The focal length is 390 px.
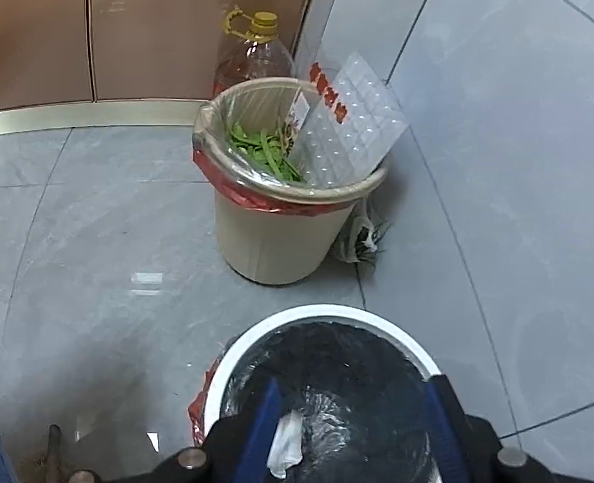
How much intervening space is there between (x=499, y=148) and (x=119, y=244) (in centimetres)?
65.4

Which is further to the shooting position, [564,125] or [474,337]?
[474,337]

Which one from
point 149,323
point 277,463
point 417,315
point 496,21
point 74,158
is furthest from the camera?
point 74,158

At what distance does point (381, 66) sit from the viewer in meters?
0.624

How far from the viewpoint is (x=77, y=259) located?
0.656 m

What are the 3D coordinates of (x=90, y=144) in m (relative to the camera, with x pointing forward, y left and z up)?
(0.828, 0.508, 0.244)

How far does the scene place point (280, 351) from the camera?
396 mm

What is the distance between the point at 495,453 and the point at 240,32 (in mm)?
729

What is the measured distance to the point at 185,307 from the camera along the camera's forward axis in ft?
2.130

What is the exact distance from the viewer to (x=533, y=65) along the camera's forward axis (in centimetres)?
30.6

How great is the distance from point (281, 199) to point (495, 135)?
259 mm

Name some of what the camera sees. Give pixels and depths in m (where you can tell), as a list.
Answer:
- oil bottle [252, 58]: 0.671 m
- clear plastic tray [353, 123]
- beige bin [288, 218]

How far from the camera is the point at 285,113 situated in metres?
0.612

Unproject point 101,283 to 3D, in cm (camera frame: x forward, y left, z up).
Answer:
(64.1, 35.9, -6.6)

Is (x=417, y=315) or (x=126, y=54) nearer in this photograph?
(x=417, y=315)

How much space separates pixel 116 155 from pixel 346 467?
0.791 metres

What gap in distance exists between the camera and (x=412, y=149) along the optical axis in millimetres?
560

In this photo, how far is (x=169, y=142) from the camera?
0.876 meters
